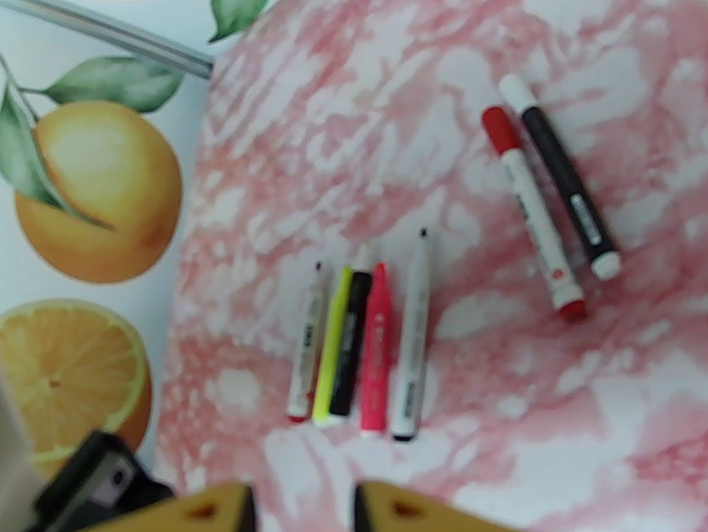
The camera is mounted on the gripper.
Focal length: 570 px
Centring the black marker at <599, 246> horizontally in the photo means moving it to the left.
Best lateral move for the gripper to clear the red cap at <498, 126>: left.
Relative to the red-capped marker at <565, 291>, the gripper is on the left.
In image terms, the vertical direction the red cap at <498, 126> must move to reach the red-capped marker at <565, 291> is down.
Looking at the image, the red cap at <498, 126> is positioned relative to the black marker at <599, 246> in this vertical direction: up.
